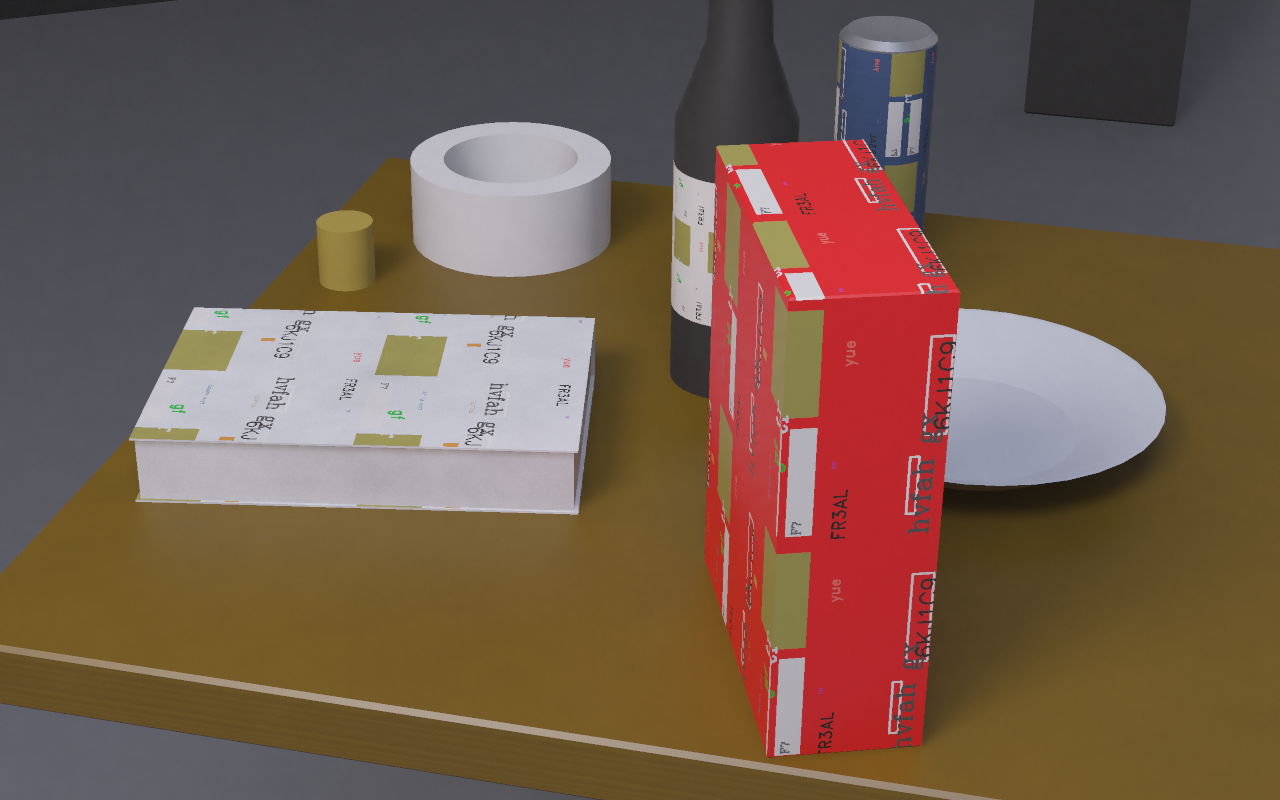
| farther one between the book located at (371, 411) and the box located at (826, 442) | the book |
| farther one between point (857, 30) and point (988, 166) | point (988, 166) |
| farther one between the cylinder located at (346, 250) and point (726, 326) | the cylinder located at (346, 250) |
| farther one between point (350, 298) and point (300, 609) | point (350, 298) |
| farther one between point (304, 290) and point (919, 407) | point (304, 290) |
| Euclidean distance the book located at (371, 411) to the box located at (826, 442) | 303mm |
